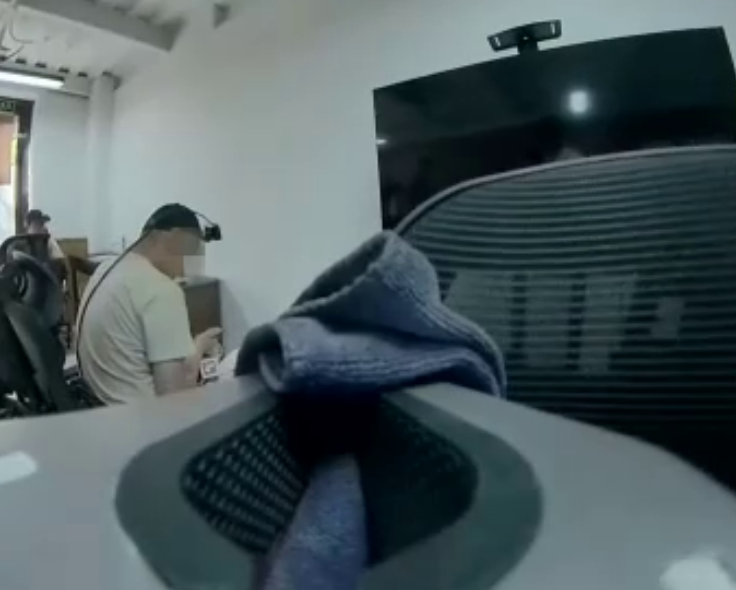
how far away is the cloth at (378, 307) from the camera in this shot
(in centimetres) 9.8 cm
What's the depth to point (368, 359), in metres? 0.094 m
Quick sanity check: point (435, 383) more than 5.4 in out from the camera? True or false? false
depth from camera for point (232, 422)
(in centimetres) 7.5 cm
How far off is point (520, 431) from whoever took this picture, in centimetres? 7.3 cm
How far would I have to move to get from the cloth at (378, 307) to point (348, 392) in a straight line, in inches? 1.0 in
